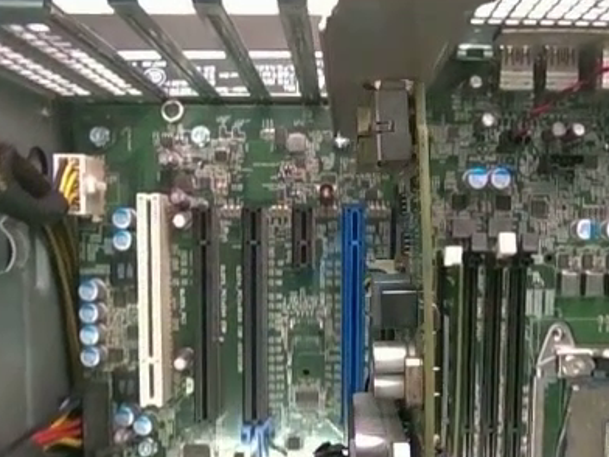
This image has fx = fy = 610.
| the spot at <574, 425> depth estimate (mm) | 247 |
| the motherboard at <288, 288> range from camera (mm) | 256 |
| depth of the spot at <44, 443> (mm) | 218 |
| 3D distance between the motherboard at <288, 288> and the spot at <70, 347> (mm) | 95 |
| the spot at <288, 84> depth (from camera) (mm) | 232 |
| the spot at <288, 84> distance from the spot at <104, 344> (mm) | 131 |
